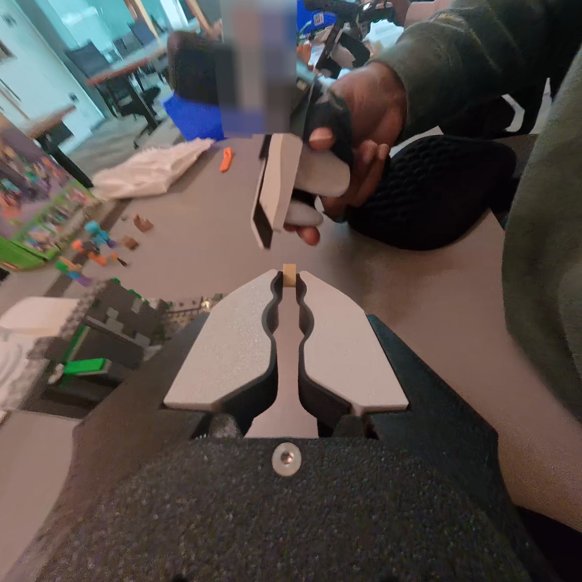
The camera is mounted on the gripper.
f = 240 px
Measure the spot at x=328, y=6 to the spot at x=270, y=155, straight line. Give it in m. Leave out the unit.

0.659

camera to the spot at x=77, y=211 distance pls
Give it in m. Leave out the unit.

0.495

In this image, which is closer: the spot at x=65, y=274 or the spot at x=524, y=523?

spot at x=524, y=523

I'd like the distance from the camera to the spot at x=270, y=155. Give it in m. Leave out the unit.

0.148

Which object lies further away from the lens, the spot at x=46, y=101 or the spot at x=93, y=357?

spot at x=46, y=101

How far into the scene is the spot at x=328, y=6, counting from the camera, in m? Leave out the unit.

0.527

